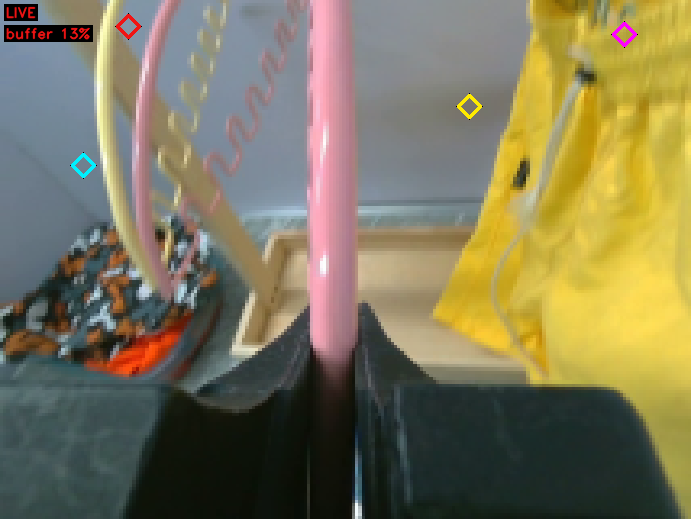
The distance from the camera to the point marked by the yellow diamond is 625 mm.
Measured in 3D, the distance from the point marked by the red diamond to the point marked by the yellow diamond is 498 mm.
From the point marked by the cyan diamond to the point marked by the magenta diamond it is 920 mm.
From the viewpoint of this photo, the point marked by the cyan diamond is 837 mm away.
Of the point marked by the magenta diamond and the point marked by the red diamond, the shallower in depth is the point marked by the magenta diamond.
